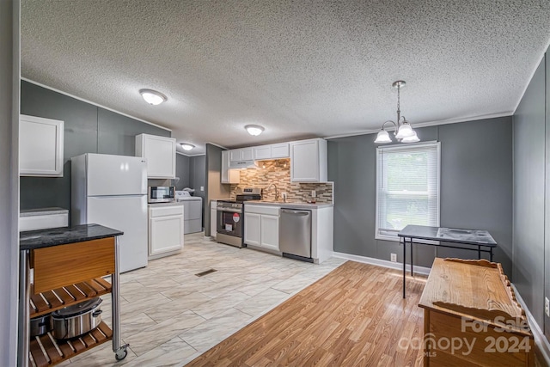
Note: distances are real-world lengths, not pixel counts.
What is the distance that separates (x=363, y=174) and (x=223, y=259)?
9.34 ft

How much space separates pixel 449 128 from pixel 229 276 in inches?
147

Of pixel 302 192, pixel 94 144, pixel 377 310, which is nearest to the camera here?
pixel 377 310

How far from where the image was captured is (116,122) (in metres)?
4.12

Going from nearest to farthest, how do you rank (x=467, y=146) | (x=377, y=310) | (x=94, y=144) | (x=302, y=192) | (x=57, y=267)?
(x=57, y=267) < (x=377, y=310) < (x=467, y=146) < (x=94, y=144) < (x=302, y=192)

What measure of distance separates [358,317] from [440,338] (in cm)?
117

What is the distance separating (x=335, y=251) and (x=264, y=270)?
148cm

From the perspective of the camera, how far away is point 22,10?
1.90 metres

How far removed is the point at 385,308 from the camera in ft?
8.60

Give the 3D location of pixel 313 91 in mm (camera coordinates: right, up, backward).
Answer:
(440, 1059, -2801)

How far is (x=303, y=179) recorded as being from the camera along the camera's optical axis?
4492mm

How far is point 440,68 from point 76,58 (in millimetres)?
3595

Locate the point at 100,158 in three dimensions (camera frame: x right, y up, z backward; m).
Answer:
(-2.42, 0.34, -3.36)

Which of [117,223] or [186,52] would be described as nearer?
[186,52]

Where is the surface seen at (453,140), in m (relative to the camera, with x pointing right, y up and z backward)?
(2.48, 0.60, -3.38)

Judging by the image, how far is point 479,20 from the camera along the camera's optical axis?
1.55 metres

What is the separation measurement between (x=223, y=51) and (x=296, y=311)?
2.64m

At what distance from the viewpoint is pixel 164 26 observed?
6.30 feet

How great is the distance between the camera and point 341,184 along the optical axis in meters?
4.40

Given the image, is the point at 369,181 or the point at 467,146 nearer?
the point at 467,146

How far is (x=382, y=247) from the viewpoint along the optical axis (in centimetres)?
394

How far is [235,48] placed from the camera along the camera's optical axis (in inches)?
82.9
